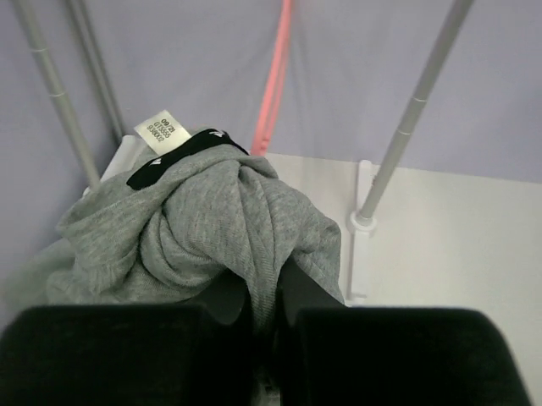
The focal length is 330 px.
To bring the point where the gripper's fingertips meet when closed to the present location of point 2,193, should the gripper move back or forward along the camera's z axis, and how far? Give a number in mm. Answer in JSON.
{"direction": "forward", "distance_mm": 328}

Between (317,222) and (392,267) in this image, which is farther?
(392,267)

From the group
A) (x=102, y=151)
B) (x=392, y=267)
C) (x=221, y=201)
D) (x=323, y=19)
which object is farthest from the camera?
(x=102, y=151)

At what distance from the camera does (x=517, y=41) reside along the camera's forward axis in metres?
0.572

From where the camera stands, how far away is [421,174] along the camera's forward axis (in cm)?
80.6

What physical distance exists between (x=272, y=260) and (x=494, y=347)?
2.72 inches

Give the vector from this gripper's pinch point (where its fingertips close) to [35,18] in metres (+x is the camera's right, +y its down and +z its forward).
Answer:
(-0.298, -0.258, 0.265)

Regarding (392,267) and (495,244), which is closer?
(392,267)

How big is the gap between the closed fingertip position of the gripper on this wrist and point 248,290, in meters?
0.057

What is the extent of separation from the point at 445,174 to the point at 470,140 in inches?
4.07

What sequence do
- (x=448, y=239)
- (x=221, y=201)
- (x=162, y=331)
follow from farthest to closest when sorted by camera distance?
(x=448, y=239) > (x=221, y=201) > (x=162, y=331)

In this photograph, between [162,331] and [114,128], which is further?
[114,128]

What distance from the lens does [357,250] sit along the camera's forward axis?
0.629m

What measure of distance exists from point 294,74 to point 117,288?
24.25 inches

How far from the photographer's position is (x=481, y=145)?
0.748 meters

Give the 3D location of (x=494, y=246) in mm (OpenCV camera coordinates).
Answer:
(464, 85, 683)

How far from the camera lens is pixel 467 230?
0.704m

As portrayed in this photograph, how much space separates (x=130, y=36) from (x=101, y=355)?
2.358ft

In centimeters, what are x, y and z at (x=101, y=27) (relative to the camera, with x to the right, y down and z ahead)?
(-31.8, -33.2, 60.7)

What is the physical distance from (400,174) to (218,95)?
0.464 m

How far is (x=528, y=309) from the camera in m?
0.594

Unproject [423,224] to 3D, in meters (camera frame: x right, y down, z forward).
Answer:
(0.326, 0.040, 0.707)

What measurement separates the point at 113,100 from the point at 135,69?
9.7cm

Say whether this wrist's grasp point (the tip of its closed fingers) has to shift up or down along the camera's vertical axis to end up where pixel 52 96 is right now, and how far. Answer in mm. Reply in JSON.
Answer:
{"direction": "up", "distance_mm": 182}

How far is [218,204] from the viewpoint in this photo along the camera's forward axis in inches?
4.12

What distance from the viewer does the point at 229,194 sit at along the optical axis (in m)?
0.106

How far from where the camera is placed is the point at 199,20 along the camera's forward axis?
586 millimetres
